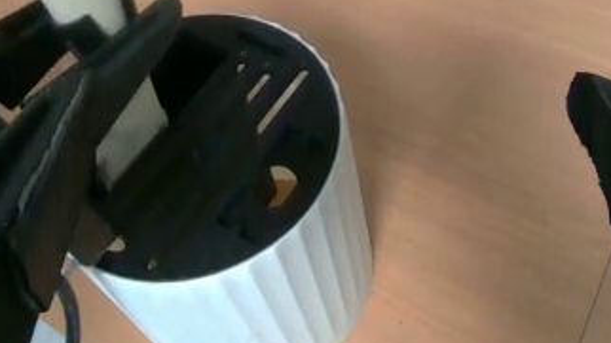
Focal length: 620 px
which farther pixel (581, 211) or pixel (217, 342):
pixel (581, 211)
pixel (217, 342) → pixel (581, 211) length:
11.3 inches
line length pixel (361, 25) to pixel (547, 326):
11.9 inches
farther one between pixel (331, 323) and pixel (399, 264):
pixel (399, 264)
pixel (581, 4) observed depth:
21.8 inches
